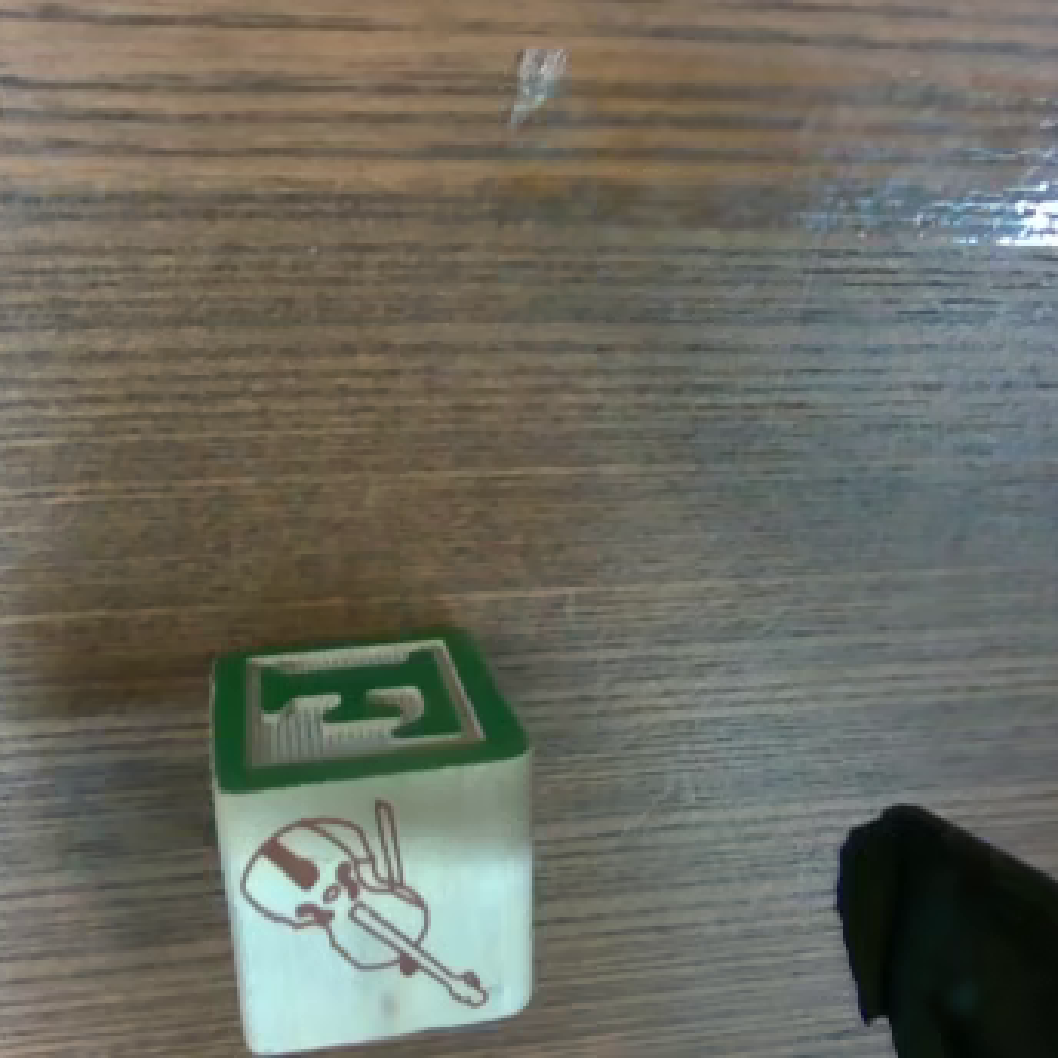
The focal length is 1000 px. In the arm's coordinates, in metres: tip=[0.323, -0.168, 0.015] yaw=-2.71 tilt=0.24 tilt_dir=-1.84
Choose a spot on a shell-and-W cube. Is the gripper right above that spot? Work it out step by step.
Shell-and-W cube: pixel (370, 733)
Going straight down, the gripper lands at: (393, 860)
Error right in the image: about -0.001 m
Error up in the image: about 0.009 m
Image right, in the arm's axes = (cos(yaw), sin(yaw)) = (cos(-2.71), sin(-2.71)) = (-0.908, -0.418)
Image up, in the arm's axes = (-sin(yaw), cos(yaw)) = (0.418, -0.908)
Move = error right * image right + error up * image up = -0.001 * (-0.908, -0.418) + 0.009 * (0.418, -0.908) = (0.005, -0.008) m
Goal = tip + move = (0.323, -0.168) + (0.005, -0.008) = (0.328, -0.176) m
Length of the move = sqrt(0.005^2 + (-0.008)^2) = 0.009 m
Lined up (within 0.02 m)? 0.009 < 0.02, so yes
